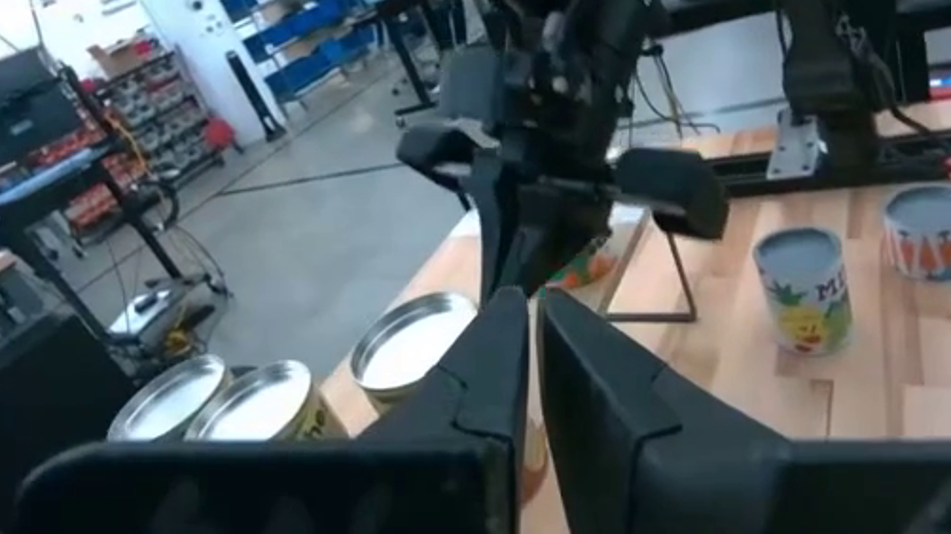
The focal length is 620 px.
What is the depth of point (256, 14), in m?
5.794
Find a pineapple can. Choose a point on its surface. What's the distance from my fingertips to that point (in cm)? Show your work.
Where the fingertips would meet: at (532, 314), depth ≈ 11.0 cm
Pineapple can: at (800, 256), depth ≈ 48.3 cm
Ahead = object depth − fingertip depth = 48.3 − 11.0 = 37.3 cm
Right of the fingertips ≈ 24.7 cm
Down from the fingertips ≈ 2.0 cm
Distance = √(ahead² + right² + down²) = √(37.3² + 24.7² + 2.0²) = 44.8 cm
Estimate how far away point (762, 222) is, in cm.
67.2
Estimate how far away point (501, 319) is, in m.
0.091
